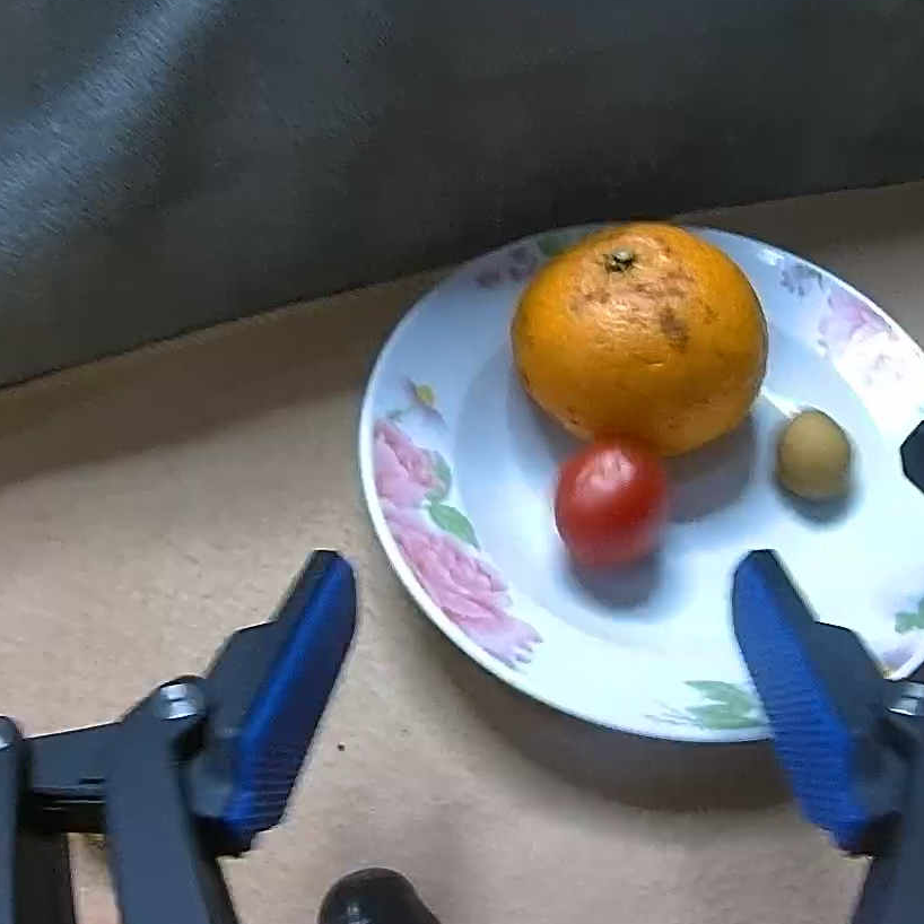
Prompt: Tell me how wide the large orange at [643, 327] is. In inches, please.
Response: 2.7

Prompt: Determine whether the red tomato at [611, 489] is narrower than 0.6 inches.
Response: no

Prompt: Give me the direct distance from the large orange at [643, 327] to the white floral plate at [460, 459]. In inches, please.
Response: 2.4

